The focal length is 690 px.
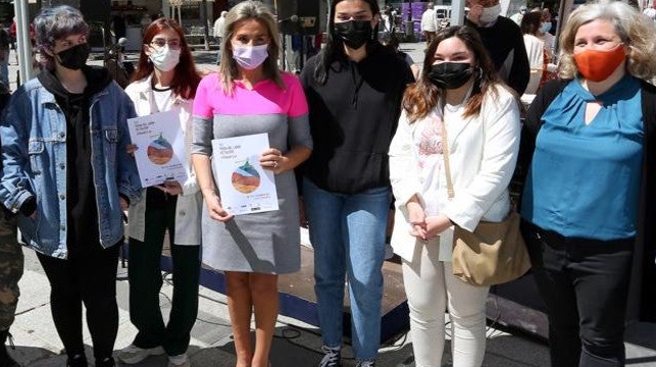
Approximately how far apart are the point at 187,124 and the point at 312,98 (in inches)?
26.5

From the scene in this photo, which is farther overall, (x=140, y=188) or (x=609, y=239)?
(x=140, y=188)

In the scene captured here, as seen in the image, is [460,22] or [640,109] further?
[460,22]

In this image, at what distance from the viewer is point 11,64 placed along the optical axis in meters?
22.6

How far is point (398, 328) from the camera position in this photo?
394 cm

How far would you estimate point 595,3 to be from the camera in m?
2.82

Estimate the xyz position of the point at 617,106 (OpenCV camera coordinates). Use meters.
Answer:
(1.06, -0.29, 2.66)

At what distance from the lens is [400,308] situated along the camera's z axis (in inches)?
154

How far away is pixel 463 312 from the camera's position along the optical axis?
302 centimetres

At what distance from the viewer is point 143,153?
3139 millimetres

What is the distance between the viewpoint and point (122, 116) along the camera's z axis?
3.12 m

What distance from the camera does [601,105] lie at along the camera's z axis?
2690 millimetres

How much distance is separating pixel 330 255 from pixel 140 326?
45.8 inches

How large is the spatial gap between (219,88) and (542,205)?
144 centimetres

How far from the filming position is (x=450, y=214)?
2828 mm

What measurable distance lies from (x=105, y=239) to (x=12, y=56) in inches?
1009

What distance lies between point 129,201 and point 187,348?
0.95 m

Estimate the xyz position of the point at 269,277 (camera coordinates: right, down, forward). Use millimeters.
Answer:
(-278, 440, 3212)

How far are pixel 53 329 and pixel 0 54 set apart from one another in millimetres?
1781

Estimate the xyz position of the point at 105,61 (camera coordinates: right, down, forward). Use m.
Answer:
(-1.61, -0.88, 4.82)
